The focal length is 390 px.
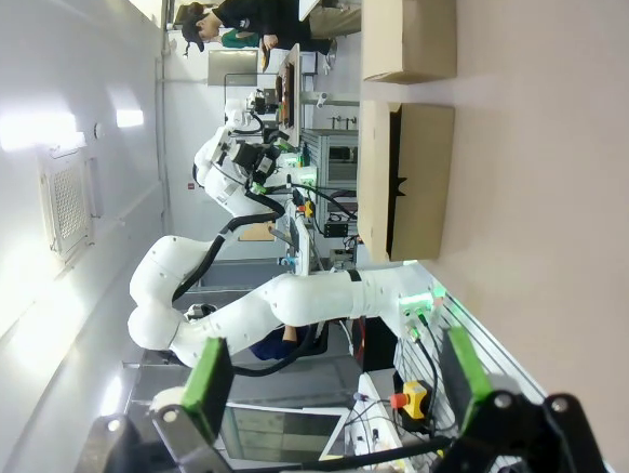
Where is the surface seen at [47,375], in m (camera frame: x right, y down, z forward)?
(-1.735, 0.896, 1.990)

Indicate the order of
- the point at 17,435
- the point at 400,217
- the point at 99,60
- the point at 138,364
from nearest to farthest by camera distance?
the point at 400,217 < the point at 17,435 < the point at 99,60 < the point at 138,364

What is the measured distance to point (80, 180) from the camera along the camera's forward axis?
266.9cm

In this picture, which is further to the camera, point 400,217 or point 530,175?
point 400,217

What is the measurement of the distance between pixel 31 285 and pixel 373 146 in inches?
91.65

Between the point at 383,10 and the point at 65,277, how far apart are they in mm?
2734

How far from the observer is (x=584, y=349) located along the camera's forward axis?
297 mm

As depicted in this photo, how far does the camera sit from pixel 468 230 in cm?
51.1

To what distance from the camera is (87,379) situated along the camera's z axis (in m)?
2.578

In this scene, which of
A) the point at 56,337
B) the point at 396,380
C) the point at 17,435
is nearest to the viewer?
the point at 396,380

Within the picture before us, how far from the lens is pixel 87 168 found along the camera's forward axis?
278.7 cm

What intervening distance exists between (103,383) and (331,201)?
2468 mm

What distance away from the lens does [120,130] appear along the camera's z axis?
351.6 centimetres

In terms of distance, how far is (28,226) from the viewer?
76.90 inches

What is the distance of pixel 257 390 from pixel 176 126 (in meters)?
3.534

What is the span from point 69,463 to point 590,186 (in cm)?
311.2

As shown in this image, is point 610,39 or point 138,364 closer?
point 610,39

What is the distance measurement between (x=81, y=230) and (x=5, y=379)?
1.419 m

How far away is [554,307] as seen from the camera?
342 millimetres

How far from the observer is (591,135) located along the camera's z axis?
0.283 m

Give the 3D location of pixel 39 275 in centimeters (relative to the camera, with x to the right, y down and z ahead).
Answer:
(-176.5, 24.8, 205.2)

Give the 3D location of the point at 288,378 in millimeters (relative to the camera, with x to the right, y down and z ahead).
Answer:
(-264, 1410, 3692)

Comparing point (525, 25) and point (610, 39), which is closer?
point (610, 39)
